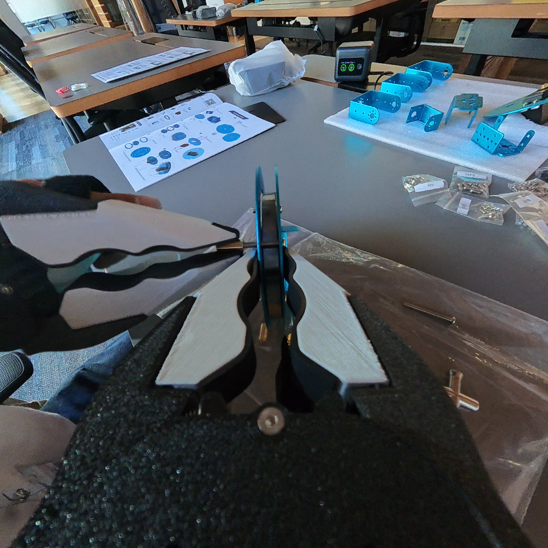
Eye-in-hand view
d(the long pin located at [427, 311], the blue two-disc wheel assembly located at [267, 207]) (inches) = 6.4
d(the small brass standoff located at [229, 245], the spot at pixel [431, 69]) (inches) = 25.0
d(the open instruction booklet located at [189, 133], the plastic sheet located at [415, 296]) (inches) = 20.0
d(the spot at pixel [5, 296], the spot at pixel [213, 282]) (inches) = 4.1
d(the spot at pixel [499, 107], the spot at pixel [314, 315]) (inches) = 20.4
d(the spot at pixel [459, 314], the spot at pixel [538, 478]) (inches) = 4.0
